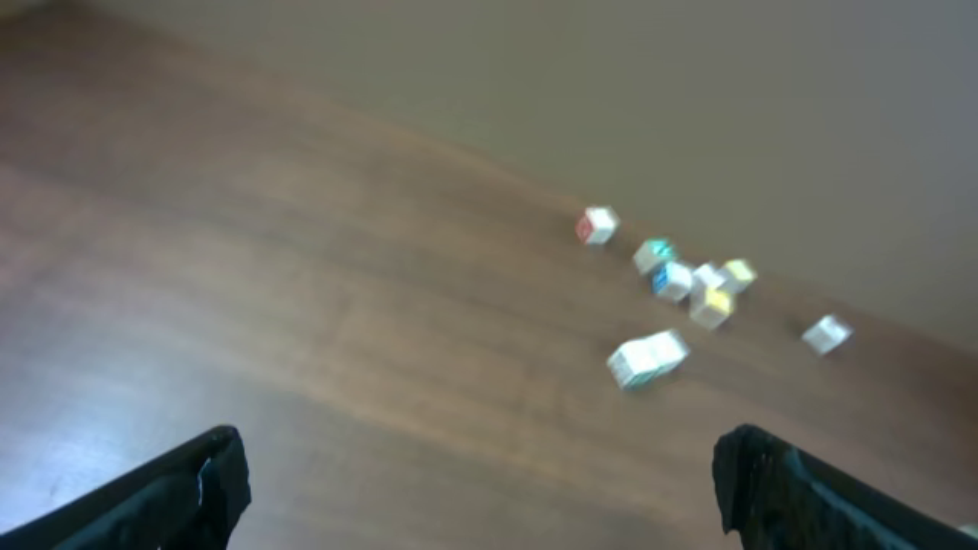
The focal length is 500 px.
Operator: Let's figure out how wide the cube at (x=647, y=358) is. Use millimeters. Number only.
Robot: 36
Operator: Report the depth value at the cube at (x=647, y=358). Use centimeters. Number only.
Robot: 43.9
